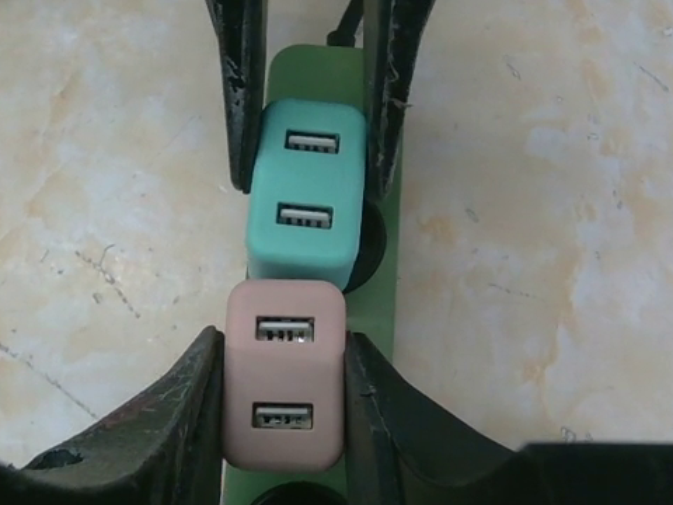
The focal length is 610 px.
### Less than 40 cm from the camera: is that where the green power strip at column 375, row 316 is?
yes

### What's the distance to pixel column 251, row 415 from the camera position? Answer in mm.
122

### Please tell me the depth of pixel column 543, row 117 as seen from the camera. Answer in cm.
23.8

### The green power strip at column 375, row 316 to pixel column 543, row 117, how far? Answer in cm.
11.5

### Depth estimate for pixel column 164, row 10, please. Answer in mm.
228

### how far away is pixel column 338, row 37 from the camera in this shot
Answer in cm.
23.4

